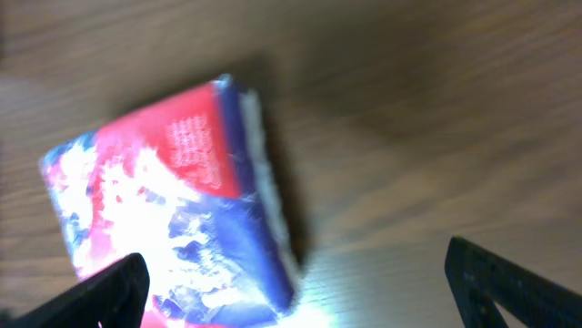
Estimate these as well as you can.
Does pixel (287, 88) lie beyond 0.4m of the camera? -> No
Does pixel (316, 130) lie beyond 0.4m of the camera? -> No
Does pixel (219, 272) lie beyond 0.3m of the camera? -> No
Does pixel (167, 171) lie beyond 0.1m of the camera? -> Yes
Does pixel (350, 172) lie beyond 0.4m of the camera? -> No
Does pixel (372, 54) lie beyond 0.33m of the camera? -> No
